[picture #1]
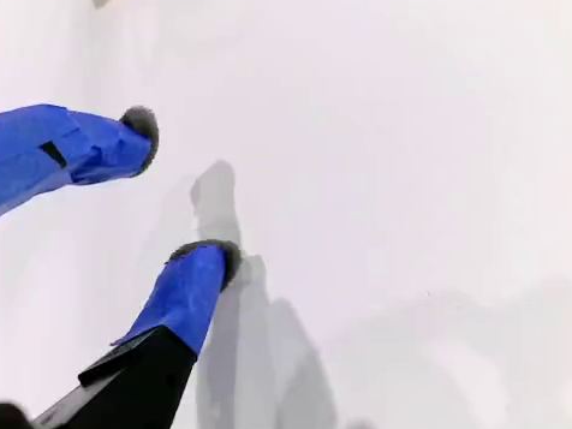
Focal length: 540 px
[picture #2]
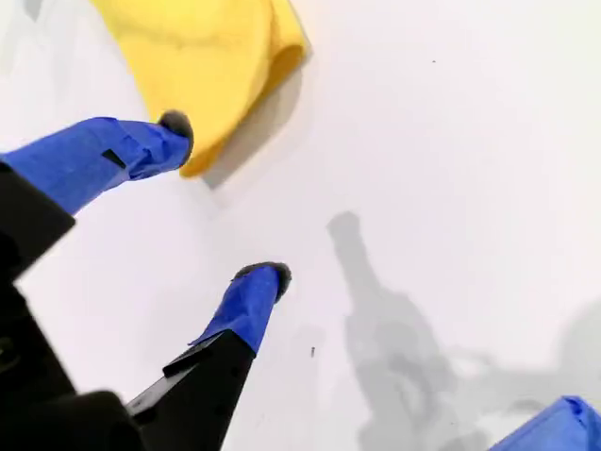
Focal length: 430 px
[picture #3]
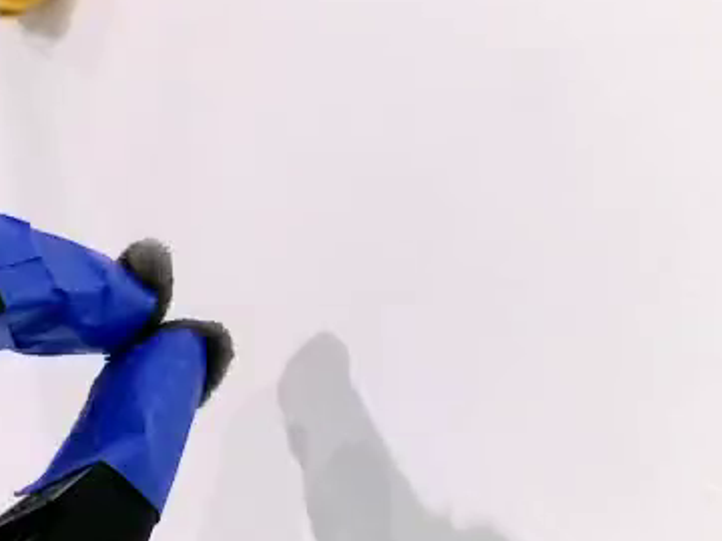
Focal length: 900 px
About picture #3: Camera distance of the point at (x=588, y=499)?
12.5 cm

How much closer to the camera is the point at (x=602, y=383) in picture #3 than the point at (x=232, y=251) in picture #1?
4.1 cm

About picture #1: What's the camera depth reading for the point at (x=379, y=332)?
14.1 cm

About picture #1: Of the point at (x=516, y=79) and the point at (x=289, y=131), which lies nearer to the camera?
the point at (x=516, y=79)

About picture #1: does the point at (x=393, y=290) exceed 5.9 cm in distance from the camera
yes

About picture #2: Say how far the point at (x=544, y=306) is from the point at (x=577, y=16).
10.2 cm

